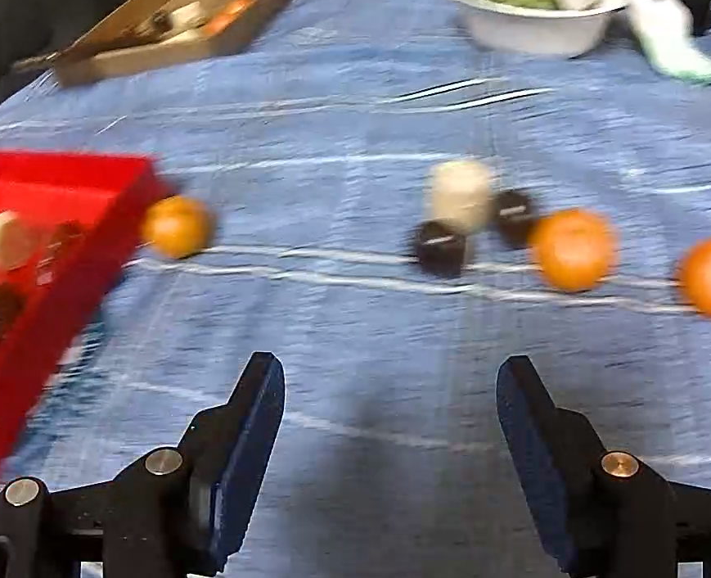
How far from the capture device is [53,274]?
21.4 centimetres

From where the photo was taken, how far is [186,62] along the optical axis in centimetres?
39.1

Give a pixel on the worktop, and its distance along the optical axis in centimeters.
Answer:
[478,128], 29.0 centimeters

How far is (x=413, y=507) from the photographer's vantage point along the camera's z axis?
0.159m

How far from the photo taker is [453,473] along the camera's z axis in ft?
0.541

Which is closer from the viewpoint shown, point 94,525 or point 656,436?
point 94,525

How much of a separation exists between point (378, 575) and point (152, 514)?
0.345 feet

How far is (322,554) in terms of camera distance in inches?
5.98

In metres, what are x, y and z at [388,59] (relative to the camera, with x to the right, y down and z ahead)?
(0.023, -0.173, 0.351)

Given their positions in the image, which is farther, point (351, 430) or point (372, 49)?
point (372, 49)

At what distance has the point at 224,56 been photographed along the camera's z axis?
401mm

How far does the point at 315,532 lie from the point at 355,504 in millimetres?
17

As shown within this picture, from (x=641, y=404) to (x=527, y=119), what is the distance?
19.0 cm

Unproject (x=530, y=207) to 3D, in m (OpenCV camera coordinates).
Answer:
(0.077, -0.035, 0.210)

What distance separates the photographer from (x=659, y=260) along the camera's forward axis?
0.667ft

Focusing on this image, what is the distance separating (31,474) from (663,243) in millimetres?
311

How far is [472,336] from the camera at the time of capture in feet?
0.655

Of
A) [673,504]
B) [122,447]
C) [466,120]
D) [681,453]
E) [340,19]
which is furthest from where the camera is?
[340,19]
